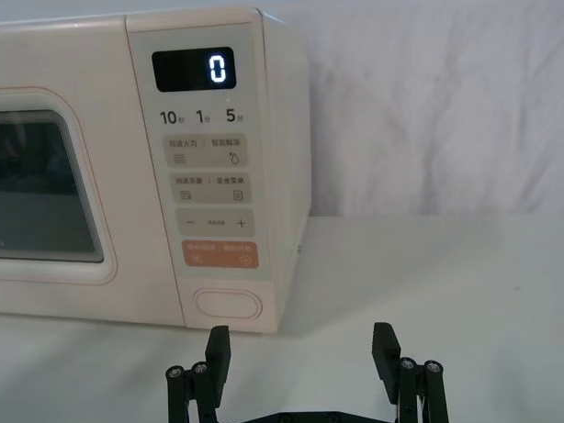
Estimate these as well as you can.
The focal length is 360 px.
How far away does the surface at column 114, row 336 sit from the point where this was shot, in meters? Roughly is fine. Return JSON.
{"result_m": 0.32}
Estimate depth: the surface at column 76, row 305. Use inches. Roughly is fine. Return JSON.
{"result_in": 13}
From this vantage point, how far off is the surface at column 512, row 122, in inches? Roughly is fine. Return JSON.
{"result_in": 21}
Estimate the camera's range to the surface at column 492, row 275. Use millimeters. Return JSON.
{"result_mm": 373}
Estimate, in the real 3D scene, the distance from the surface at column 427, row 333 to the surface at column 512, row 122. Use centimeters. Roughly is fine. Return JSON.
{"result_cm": 39}
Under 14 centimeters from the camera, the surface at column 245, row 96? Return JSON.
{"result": false}
